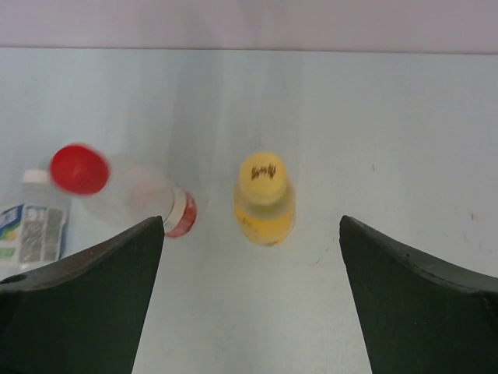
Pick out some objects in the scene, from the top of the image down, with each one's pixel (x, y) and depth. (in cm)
- clear bottle with red cap: [121, 190], 22.0 cm
- yellow bottle: [264, 195], 18.9 cm
- clear bottle with white cap: [33, 223], 35.6 cm

